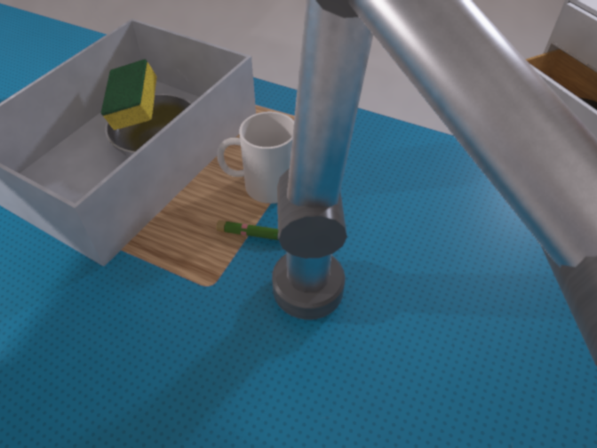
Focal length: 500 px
Judge whether the sponge at (x=129, y=94) lies more than 400 mm away from the camera. True or false? Answer: True
What's the distance from my viewpoint to the marker at (x=247, y=229)? Answer: 701 mm
what is distance of the mug at (x=262, y=159) to the camera Answer: 687 mm
Check whether the distance from the camera to pixel (x=240, y=233) exceeds 400 mm. True or false? Answer: True
Estimate the real-world distance between the sponge at (x=129, y=94) and the mug at (x=262, y=159). Answer: 264 mm
Estimate the distance from the camera to pixel (x=32, y=399). Answer: 555 mm
Where along the depth axis is pixel (x=205, y=36), counting from the camera? Answer: 2527 mm
